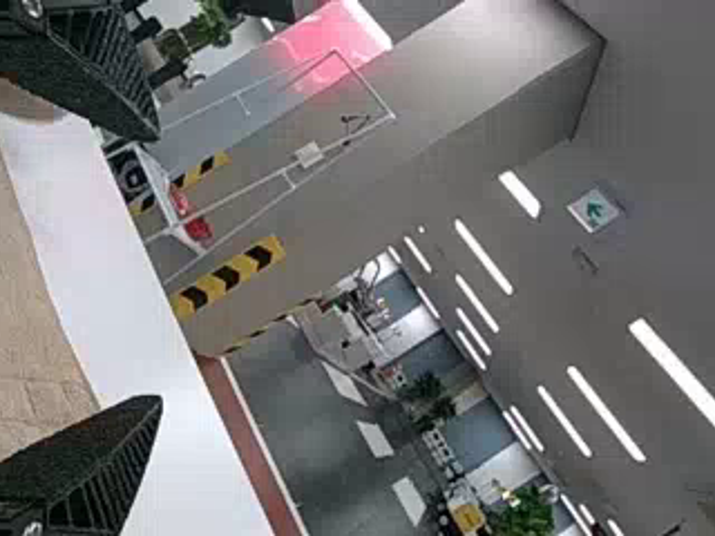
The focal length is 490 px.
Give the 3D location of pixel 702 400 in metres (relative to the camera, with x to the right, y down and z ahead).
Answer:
(2.515, 0.969, 3.513)

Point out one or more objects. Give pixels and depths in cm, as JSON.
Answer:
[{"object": "white rack", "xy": [170, 219], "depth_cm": 212.7}, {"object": "white desk", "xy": [115, 291], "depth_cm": 50.3}, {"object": "tan towel", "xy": [3, 291], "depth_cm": 31.6}, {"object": "green-and-white sign", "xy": [593, 208], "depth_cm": 307.1}]

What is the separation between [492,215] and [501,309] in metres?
2.514

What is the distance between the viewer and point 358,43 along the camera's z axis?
277.3 cm

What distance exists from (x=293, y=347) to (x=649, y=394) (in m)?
3.718

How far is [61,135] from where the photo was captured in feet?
2.016

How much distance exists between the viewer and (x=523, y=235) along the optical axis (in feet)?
16.203

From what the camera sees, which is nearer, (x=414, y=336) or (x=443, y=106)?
(x=443, y=106)

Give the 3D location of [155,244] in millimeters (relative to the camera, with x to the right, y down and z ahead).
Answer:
(-1037, -121, 2478)

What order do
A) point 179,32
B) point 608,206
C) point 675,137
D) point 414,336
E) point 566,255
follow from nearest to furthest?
point 675,137 < point 608,206 < point 566,255 < point 179,32 < point 414,336

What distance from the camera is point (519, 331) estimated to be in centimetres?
735.7

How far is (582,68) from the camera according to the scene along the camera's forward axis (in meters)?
2.523

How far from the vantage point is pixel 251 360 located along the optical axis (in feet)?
12.865

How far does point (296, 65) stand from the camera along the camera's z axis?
8.460 feet

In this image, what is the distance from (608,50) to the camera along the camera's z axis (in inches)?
95.65

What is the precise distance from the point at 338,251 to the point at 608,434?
5366mm

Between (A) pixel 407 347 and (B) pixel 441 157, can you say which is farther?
(A) pixel 407 347

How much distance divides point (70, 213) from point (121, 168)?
8.218 feet
